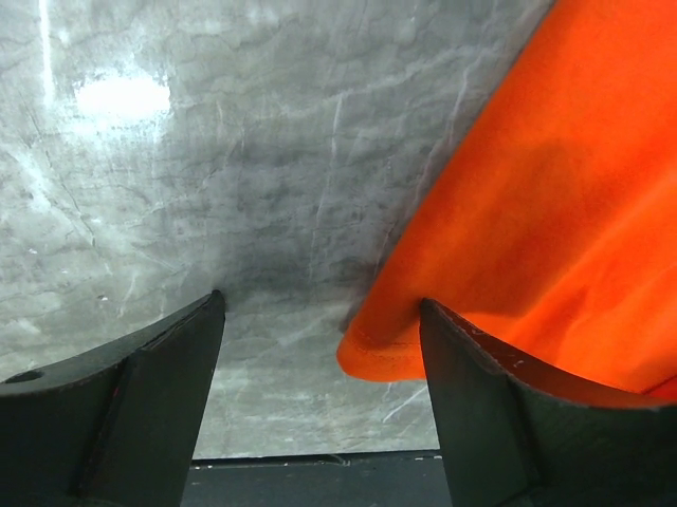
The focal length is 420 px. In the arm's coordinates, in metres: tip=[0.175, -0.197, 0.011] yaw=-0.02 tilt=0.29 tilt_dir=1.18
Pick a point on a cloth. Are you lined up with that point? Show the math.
Cloth: pixel (542, 235)
Spot straight below the gripper: (319, 296)
Gap right in the picture ≈ 0.071 m
Gap up in the picture ≈ 0.029 m
Picture right, in the arm's axes = (cos(yaw), sin(yaw)) = (cos(-0.02), sin(-0.02)) = (1.000, -0.020)
Picture up, in the arm's axes = (-sin(yaw), cos(yaw)) = (0.020, 1.000)
Move = gap right × picture right + gap up × picture up = 0.071 × (1.000, -0.020) + 0.029 × (0.020, 1.000) = (0.072, 0.028) m
New position = tip + move = (0.175, -0.197) + (0.072, 0.028) = (0.247, -0.169) m
Distance to move = √(0.072² + 0.028²) = 0.077 m
Lined up (within 0.02 m)? 0.077 ≥ 0.02, so no
